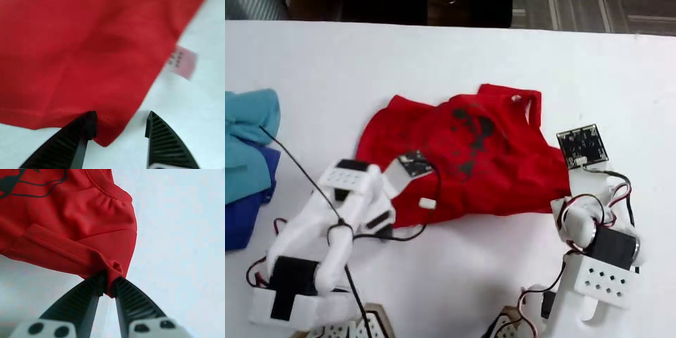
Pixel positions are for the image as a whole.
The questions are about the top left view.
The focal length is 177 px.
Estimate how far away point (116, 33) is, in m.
0.104
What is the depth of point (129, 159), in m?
0.146
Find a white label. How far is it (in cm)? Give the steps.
Location: (183, 63)
Edge pixels: (177, 74), (188, 50)
Apparent span = sqrt((188 - 177)^2 + (74 - 50)^2) = 26 px
Actual span: about 1.6 cm
Depth = focal length * actual span / apparent span = 177 * 1.6 / 26 = 10.9 cm
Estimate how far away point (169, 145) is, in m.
0.093
